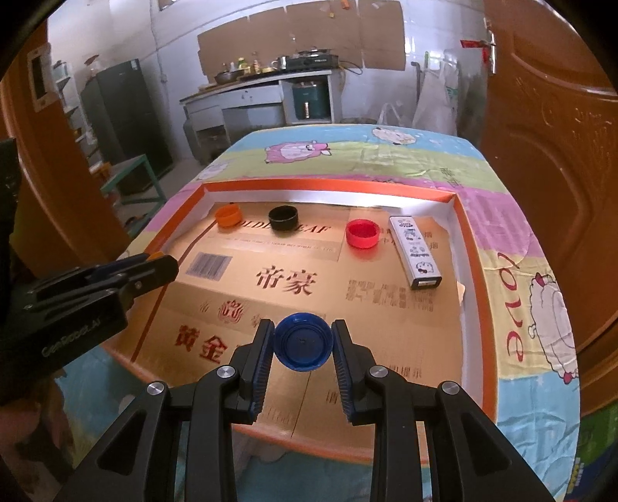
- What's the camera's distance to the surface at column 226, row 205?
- 261 mm.
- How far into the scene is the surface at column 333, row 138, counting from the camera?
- 408 mm.
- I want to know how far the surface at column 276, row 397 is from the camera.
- 133 mm.
